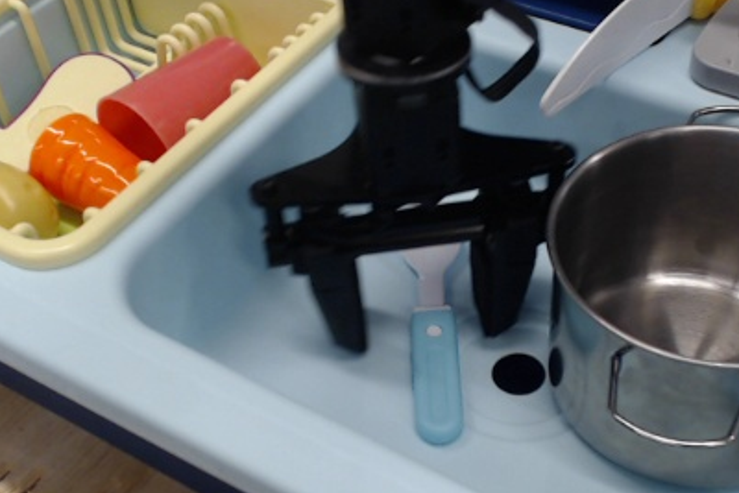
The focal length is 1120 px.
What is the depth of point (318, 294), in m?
0.362
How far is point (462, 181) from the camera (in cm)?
34.7
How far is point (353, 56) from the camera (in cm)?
32.0
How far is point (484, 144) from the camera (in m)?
0.361
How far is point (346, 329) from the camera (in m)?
0.375
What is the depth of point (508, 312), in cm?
38.0
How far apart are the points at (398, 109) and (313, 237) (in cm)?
5.4
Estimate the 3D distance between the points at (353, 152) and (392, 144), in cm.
3.3
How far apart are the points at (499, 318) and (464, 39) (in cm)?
10.2
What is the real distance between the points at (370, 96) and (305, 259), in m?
0.067
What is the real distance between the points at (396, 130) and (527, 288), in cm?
7.9
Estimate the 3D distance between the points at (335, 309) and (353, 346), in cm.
2.0
